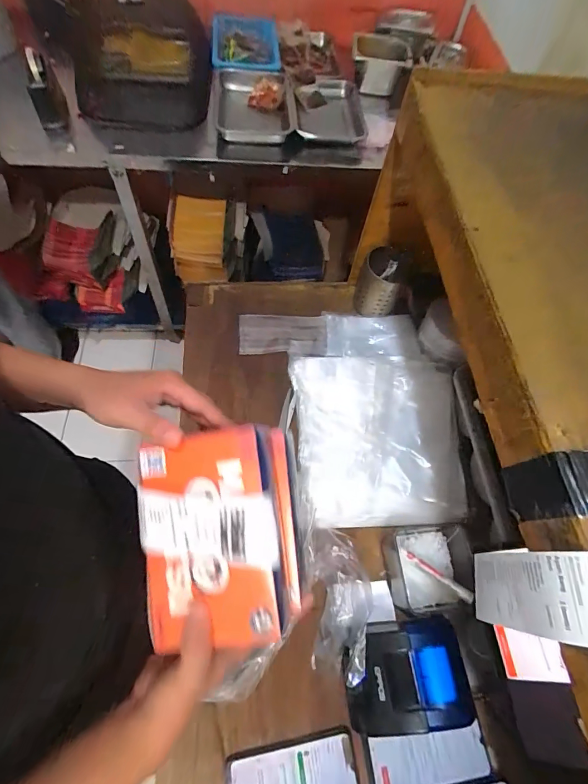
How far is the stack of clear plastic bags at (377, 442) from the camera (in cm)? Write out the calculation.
Endpoints: (297, 442), (458, 442)
Physical size: about 28.6 cm
Size in the image = 458 - 297 = 161 px
Focal length: about 370 px
Distance from the camera = focal length * physical size / size in the image = 370 * 28.6 / 161 = 65.7 cm
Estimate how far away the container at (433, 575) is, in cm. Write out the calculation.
Endpoints: (385, 565), (472, 565)
Physical size: about 13.5 cm
Size in the image = 472 - 385 = 87 px
Distance from the camera = focal length * physical size / size in the image = 370 * 13.5 / 87 = 57.4 cm
